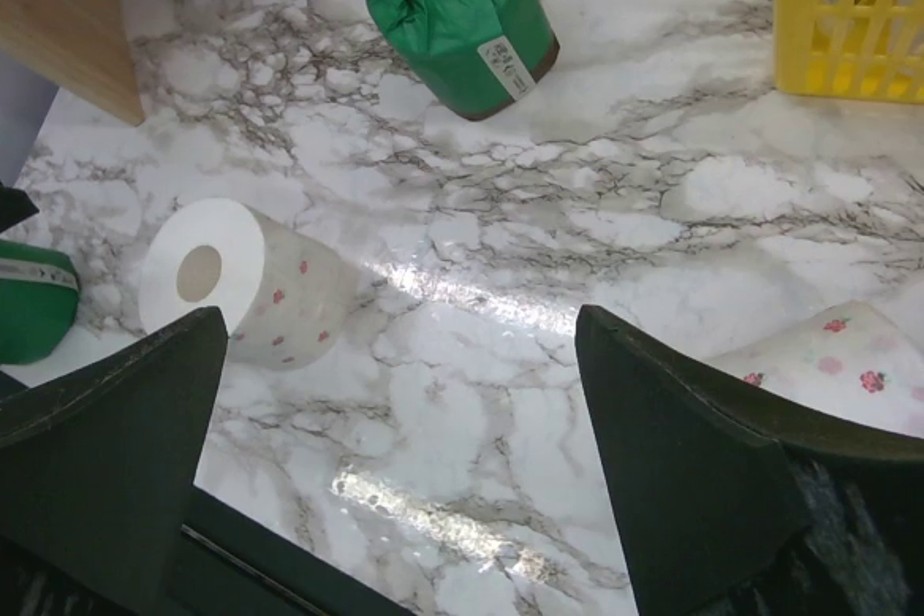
Query: If the gripper moved sideways into the white paper towel roll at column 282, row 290, which side of the gripper, left or right, would trail behind the contact, as the camera sees it?
Result: Right.
Query: Should a rope on the white paper towel roll be pulled rightwards to centre it in the frame?
Result: Yes.
Query: Assuming x increases rightward, does the yellow basket at column 852, row 41 have a smaller x-coordinate than the image's centre pixel?
Result: No.
